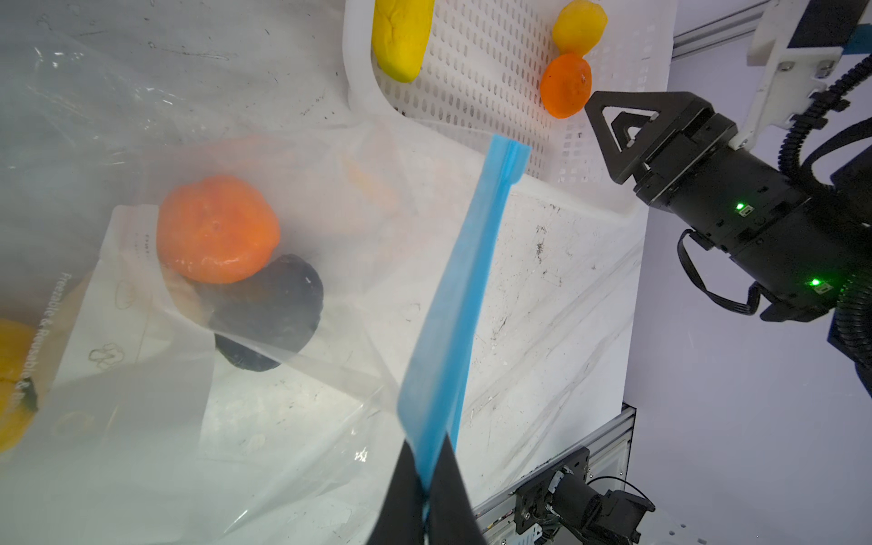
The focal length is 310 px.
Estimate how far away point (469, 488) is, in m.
0.40
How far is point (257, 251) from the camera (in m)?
0.21
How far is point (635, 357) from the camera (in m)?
0.70
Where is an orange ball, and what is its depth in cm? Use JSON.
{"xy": [216, 216], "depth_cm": 19.4}
